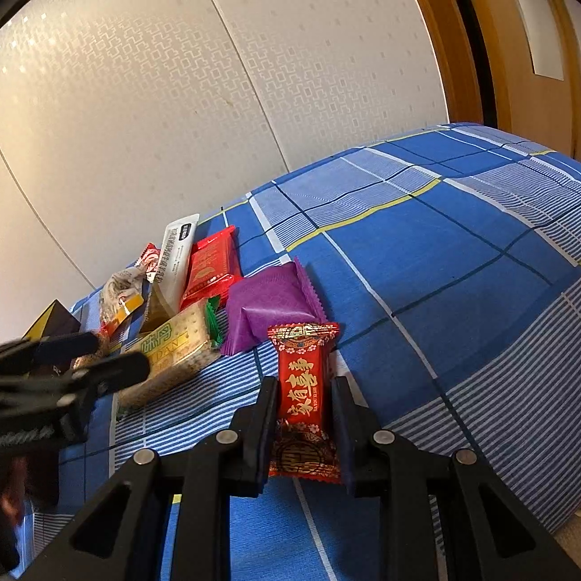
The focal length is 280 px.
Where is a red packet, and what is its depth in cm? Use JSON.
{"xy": [303, 448], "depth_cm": 10.0}
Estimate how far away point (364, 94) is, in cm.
33.7
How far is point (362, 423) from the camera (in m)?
0.085
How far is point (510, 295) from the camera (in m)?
0.122
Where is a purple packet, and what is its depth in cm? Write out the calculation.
Pixel: (281, 295)
Edge pixels: (228, 319), (314, 288)
Size in pixels = sqrt((314 - 228)^2 + (319 - 288)^2) = 91 px
Actual size ≈ 5.3 cm
Depth = focal length * actual size / size in pixels = 280 * 5.3 / 91 = 16.3 cm
